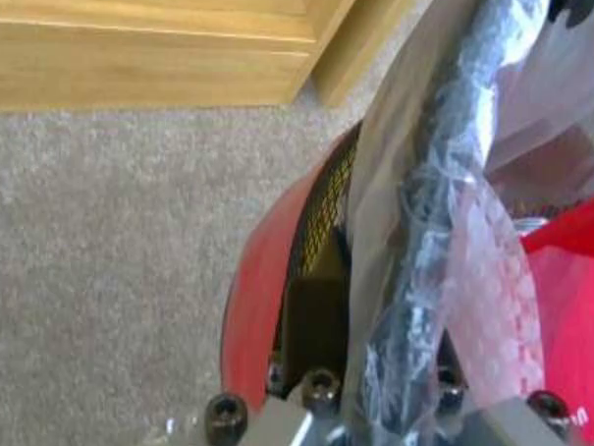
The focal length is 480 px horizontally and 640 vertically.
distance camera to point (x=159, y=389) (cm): 41
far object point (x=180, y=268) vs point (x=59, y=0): point (x=180, y=268)
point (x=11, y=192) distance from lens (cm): 41
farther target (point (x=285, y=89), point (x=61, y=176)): point (x=285, y=89)
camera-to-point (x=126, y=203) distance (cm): 45
